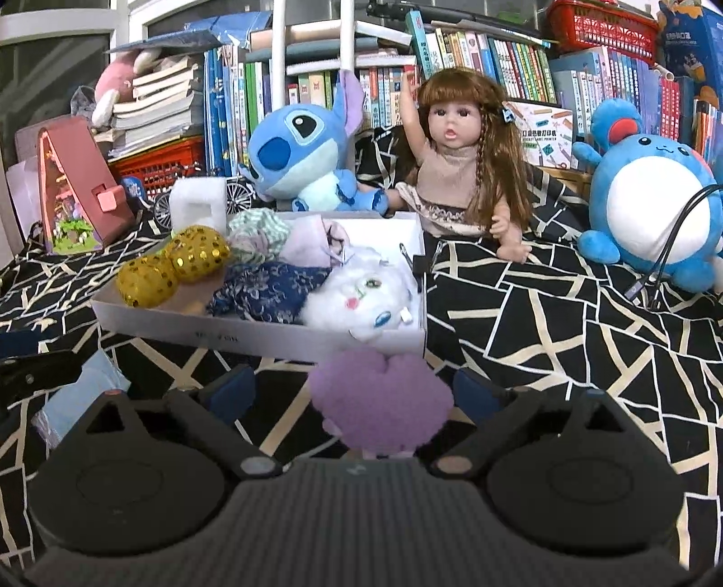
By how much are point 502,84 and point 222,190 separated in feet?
1.471

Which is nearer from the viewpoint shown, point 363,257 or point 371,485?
point 371,485

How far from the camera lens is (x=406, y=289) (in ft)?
0.795

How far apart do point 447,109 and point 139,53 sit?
56.3 cm

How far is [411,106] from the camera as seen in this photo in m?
0.362

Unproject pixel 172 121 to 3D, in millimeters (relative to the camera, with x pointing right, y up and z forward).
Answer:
(-305, 274, 444)

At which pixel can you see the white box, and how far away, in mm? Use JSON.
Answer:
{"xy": [253, 337], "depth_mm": 219}

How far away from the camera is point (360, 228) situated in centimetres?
39.4

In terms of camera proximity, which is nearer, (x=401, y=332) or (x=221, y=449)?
(x=221, y=449)

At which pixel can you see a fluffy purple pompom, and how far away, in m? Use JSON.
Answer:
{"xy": [382, 400], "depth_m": 0.162}

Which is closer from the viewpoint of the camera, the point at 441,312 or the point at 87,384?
the point at 87,384

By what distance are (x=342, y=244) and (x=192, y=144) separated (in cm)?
34.6

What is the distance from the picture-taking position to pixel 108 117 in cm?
42.3

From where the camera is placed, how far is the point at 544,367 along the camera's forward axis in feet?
0.682

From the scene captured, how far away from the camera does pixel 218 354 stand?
233 millimetres

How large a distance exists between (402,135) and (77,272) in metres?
0.516

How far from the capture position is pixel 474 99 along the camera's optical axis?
318mm

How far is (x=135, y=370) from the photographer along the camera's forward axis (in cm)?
21.4

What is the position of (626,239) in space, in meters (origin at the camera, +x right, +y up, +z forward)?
(0.315, 0.058, 0.299)
